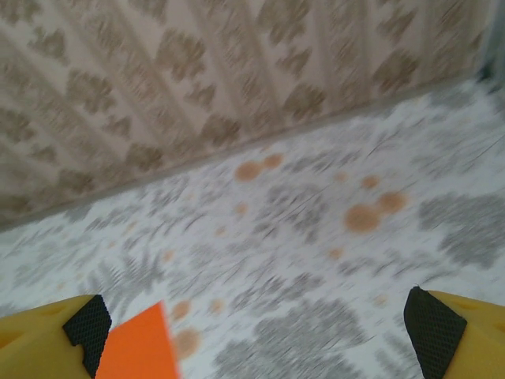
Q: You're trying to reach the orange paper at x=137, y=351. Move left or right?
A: Left
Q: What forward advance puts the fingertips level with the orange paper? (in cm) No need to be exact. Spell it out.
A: Seventeen centimetres
